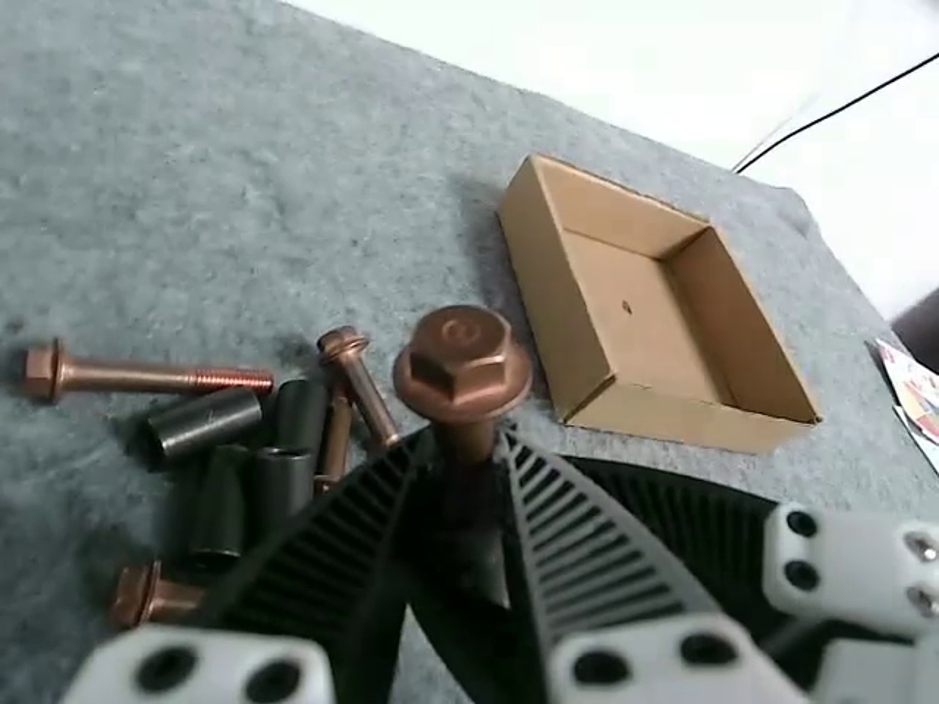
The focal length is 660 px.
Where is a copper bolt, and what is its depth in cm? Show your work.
Location: (144, 597)
Endpoints: (115, 597), (195, 587)
Size in the image = √((195 - 115)² + (597 - 587)²) = 81 px
Actual size ≈ 2.0 cm
Depth = focal length × actual size / size in the image = 660 × 2.0 / 81 = 16.3 cm
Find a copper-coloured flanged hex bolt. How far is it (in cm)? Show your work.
Location: (461, 370)
Endpoints: (433, 423), (498, 314)
Size in the image = √((498 - 433)² + (423 - 314)²) = 127 px
Actual size ≈ 1.9 cm
Depth = focal length × actual size / size in the image = 660 × 1.9 / 127 = 9.9 cm
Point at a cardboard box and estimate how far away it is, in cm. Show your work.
Location: (660, 345)
Endpoints: (547, 157), (706, 445)
Size in the image = √((706 - 547)² + (445 - 157)²) = 329 px
Actual size ≈ 17.6 cm
Depth = focal length × actual size / size in the image = 660 × 17.6 / 329 = 35.3 cm
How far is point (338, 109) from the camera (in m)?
0.365
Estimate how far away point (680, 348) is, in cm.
39.4
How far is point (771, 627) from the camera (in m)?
0.111
